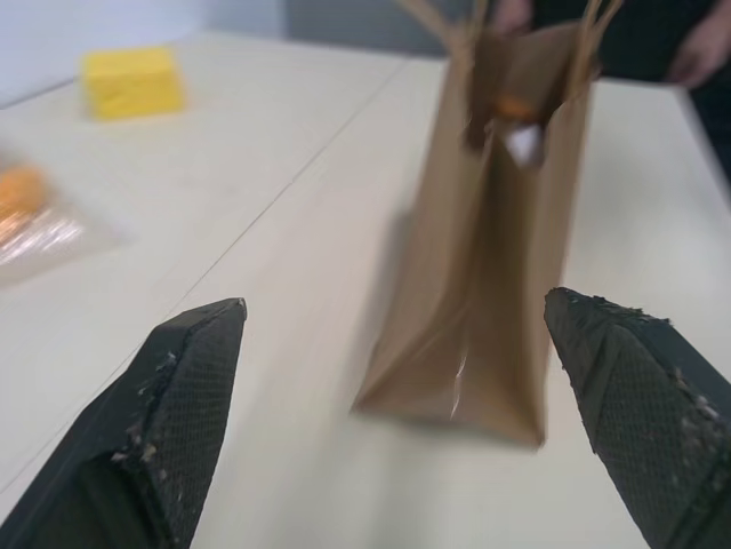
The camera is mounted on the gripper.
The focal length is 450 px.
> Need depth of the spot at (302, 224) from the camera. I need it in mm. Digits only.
366
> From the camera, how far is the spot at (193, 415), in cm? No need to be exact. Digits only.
7
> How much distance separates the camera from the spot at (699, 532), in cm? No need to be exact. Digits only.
6
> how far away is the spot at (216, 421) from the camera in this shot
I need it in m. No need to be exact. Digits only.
0.08
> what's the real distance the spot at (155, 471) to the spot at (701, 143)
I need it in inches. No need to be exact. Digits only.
24
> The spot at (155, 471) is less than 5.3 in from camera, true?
Yes
